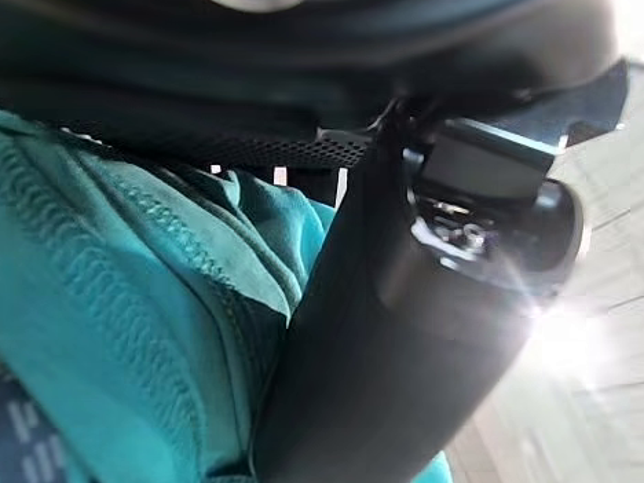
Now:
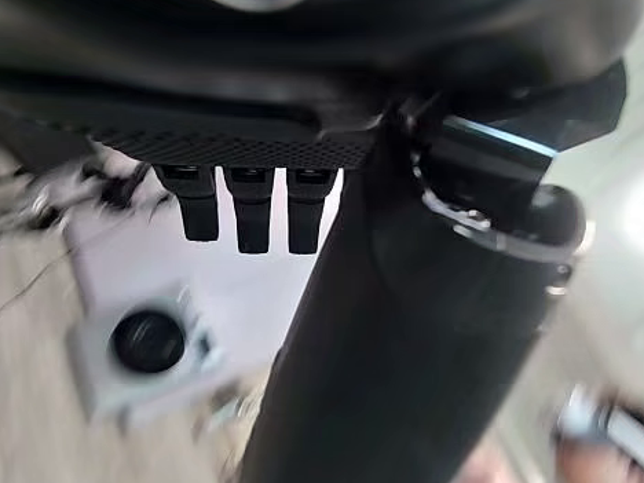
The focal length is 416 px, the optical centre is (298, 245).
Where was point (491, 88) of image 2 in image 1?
on the gripper
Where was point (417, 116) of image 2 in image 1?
on the gripper
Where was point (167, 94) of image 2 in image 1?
on the gripper
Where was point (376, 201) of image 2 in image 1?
on the gripper
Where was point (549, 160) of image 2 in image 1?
on the gripper
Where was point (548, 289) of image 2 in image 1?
on the gripper
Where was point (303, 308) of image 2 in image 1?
on the gripper
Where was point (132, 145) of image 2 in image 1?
on the gripper
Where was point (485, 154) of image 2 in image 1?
on the gripper
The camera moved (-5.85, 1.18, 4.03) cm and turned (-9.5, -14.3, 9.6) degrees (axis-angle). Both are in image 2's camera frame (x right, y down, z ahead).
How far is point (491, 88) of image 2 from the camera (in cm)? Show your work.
Same point in image 1: it moves with the camera, so can't triangulate
Estimated depth ≈ 5.2 cm
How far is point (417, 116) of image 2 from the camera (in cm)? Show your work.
Same point in image 1: it moves with the camera, so can't triangulate
Estimated depth ≈ 5.2 cm
